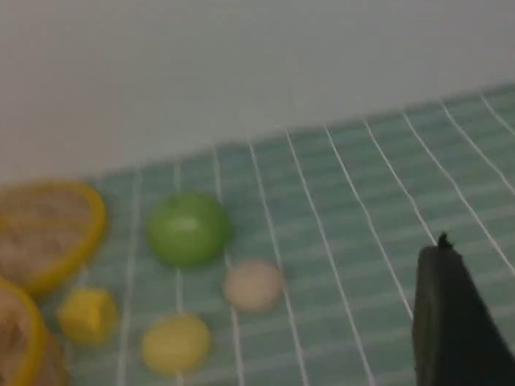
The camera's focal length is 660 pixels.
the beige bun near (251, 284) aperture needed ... 5.5 centimetres
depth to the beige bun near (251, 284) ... 58.2 centimetres
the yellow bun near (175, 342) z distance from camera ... 53.6 centimetres
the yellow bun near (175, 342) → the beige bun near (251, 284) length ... 8.5 centimetres
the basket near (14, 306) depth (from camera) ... 57.6 centimetres
